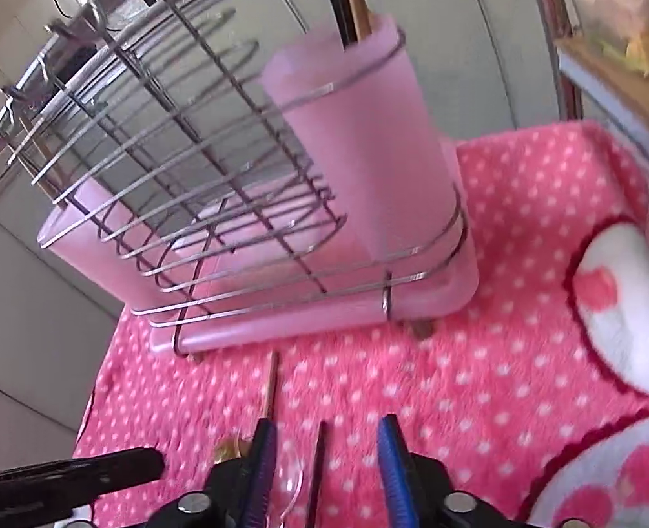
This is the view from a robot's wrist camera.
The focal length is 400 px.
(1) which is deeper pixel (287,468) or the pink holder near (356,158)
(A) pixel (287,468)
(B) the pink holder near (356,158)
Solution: (A)
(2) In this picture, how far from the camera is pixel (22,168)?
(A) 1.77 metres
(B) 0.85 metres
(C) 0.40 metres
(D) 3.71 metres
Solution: (B)
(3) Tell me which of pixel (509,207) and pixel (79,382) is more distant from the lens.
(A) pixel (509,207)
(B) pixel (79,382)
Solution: (B)
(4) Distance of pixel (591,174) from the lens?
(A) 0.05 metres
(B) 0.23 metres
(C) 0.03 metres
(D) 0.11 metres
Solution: (B)
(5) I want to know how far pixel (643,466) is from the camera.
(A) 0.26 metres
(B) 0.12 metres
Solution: (B)
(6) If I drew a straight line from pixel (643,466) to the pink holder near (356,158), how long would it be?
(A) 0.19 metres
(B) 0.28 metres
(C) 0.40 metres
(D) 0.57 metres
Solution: (A)
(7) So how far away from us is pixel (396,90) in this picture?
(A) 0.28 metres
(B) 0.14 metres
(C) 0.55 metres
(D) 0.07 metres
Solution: (B)
